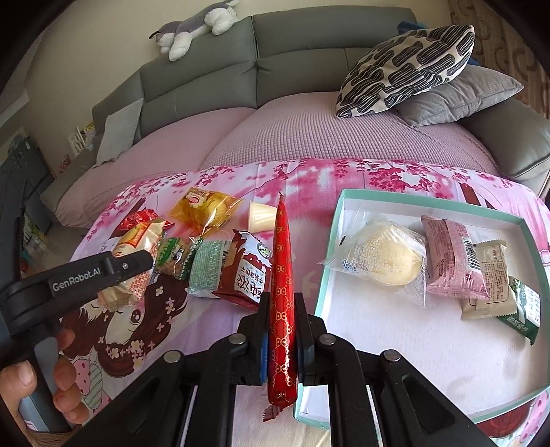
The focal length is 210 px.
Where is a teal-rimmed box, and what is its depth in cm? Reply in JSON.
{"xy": [339, 220], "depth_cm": 20.5}
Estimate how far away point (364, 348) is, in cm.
14.6
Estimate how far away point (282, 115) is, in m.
0.504
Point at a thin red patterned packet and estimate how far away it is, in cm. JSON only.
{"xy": [282, 289], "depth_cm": 10.2}
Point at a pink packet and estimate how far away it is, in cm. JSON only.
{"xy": [453, 258], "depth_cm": 13.2}
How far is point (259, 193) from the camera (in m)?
0.301
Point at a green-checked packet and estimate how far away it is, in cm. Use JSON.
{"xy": [206, 268], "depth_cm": 20.6}
